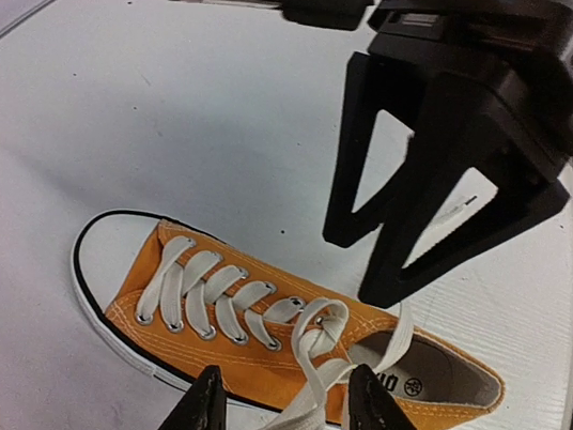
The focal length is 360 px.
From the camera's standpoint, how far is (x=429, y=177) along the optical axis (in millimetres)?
91

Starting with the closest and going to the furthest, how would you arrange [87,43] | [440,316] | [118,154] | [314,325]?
[314,325]
[440,316]
[118,154]
[87,43]

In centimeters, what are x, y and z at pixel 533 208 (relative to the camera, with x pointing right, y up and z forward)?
(7.9, 0.1, 9.7)

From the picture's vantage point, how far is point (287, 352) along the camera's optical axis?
0.17 metres

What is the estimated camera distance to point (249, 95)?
1.028ft

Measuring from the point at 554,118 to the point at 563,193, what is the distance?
1.34 inches

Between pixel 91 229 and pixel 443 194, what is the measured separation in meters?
0.18

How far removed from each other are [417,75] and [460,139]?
4.3 centimetres

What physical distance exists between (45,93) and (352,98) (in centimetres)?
30.3

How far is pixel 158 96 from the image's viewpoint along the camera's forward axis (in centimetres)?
29.7

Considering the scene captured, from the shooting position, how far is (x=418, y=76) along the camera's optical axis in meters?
0.11

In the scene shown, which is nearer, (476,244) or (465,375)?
(476,244)

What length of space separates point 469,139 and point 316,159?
21.2 cm

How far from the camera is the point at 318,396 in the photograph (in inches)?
4.52

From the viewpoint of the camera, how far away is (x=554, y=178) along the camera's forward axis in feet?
0.29

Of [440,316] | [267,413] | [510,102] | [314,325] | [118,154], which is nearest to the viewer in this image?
[510,102]

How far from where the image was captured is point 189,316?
0.17 meters

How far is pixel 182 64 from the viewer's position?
322 mm

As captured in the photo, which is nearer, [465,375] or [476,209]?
[465,375]

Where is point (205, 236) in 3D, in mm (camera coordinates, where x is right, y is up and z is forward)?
(-46, -13, 203)

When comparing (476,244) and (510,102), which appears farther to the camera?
(476,244)

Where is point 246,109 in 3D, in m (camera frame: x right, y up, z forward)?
(-0.035, 0.091, 0.305)
